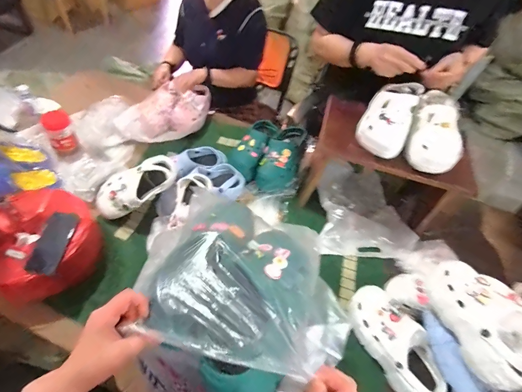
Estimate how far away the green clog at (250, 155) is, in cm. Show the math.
Endpoints: (275, 124), (245, 181)
Actual size ~ 22.8 cm
Size in the image = sqrt((275 - 245)**2 + (181 - 124)**2) = 64 px
Focal length ~ 300 px
Depth = focal length * actual size / size in the image = 300 * 22.8 / 64 = 106.9 cm
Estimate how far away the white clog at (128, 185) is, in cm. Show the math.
Endpoints: (96, 209), (174, 161)
Actual size ~ 27.6 cm
Size in the image = sqrt((174 - 96)**2 + (209 - 161)**2) = 92 px
Depth = focal length * actual size / size in the image = 300 * 27.6 / 92 = 90.0 cm
